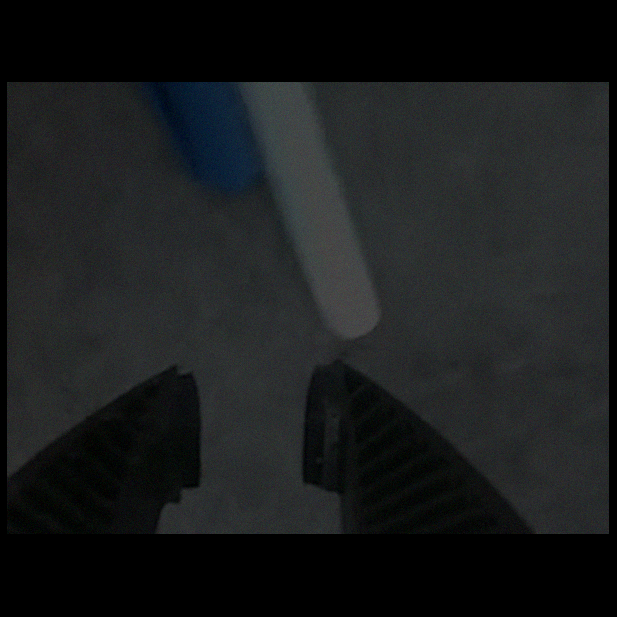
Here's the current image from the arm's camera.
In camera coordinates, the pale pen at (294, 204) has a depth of 16.1 cm.
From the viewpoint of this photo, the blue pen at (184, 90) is 14.6 cm away.
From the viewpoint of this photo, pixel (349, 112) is 16.0 cm away.
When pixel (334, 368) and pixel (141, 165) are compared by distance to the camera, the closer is pixel (334, 368).
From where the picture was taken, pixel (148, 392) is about 12.7 cm away.
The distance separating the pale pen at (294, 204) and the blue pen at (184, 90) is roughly 3.0 cm.
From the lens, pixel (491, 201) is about 16.9 cm away.
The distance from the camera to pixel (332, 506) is 19.2 cm.
